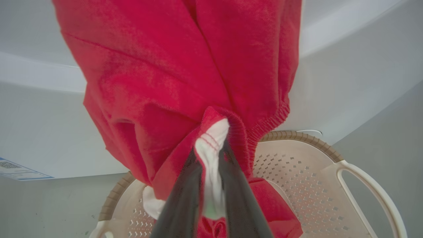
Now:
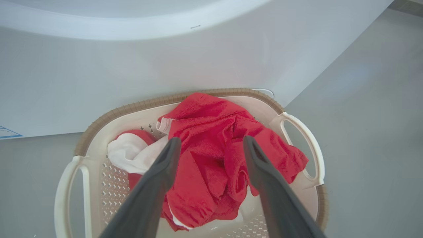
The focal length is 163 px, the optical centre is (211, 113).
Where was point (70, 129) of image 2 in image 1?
[99, 171]
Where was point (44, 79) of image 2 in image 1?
[73, 131]
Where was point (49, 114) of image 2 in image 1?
[78, 159]
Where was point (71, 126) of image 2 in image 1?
[100, 168]
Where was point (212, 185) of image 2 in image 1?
out of view
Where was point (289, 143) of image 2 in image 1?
[351, 200]
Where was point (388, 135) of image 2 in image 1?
out of view
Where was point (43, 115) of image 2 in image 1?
[72, 160]
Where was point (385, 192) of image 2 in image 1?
out of view
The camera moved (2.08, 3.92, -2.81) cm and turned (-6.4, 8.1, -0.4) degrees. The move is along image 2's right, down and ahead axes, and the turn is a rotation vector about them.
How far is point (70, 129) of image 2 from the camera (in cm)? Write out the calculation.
In image 1: (99, 171)
Lens distortion: small
Without the rotation = (99, 171) rotated by (6.4, -8.1, 0.4) degrees = (66, 156)
Parallax in y = 156 − 129 = 27 px
Pixels from centre = 156 − 113 = 43 px
Depth = (focal length × move down − pixels from centre × move ahead) / parallax = (163 × 3.92 − 43 × (-2.81)) / 27 = (638.96 − (-120.83)) / 27 = 759.79 / 27 = 28.1 cm
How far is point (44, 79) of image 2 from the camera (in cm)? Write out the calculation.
In image 1: (73, 131)
Lens distortion: too large to triangulate
Depth ≈ 17.2 cm
